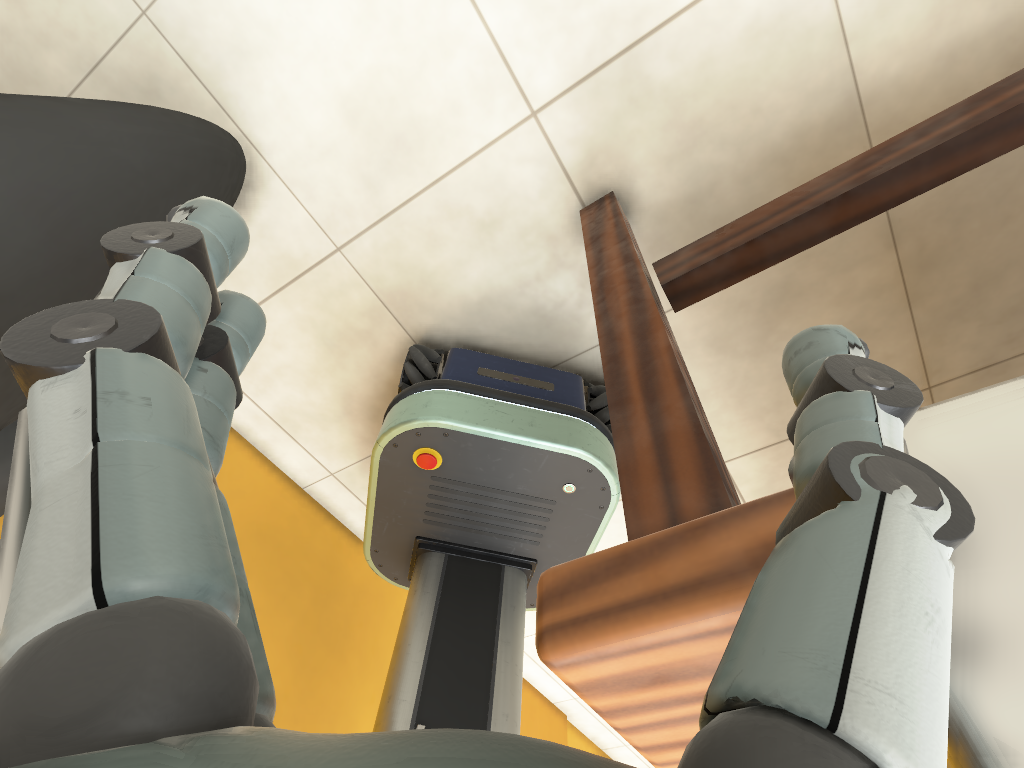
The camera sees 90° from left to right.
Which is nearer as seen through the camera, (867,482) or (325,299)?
(867,482)

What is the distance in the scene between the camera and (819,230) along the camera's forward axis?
1.584 feet

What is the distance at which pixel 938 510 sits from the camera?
73 millimetres

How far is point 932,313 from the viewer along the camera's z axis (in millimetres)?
899

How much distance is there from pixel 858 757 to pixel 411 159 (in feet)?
2.881

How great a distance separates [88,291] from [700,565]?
59.9 centimetres

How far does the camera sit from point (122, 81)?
2.547 feet

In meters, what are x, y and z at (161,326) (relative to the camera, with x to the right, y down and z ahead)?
(-0.049, -0.008, 0.072)

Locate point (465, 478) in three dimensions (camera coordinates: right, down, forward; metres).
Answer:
(-0.077, 0.156, 0.850)

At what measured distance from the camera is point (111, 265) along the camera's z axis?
0.298 feet

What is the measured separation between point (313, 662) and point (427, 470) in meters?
0.579

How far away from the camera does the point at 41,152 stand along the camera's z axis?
40.7 centimetres

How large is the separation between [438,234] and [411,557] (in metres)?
0.591

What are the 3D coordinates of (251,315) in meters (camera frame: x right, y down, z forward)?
(-0.064, -0.017, 0.126)

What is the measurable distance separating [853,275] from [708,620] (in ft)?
2.885

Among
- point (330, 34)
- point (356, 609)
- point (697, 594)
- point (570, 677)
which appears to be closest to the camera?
point (697, 594)

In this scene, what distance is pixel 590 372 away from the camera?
1013 mm

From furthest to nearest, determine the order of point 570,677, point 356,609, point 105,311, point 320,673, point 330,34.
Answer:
point 356,609, point 320,673, point 330,34, point 570,677, point 105,311

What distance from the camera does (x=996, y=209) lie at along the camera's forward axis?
797mm

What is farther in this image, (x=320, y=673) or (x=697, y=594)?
(x=320, y=673)

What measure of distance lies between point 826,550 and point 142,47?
1.030 metres

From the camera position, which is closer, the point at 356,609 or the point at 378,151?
the point at 378,151

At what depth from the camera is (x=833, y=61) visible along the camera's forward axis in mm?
704
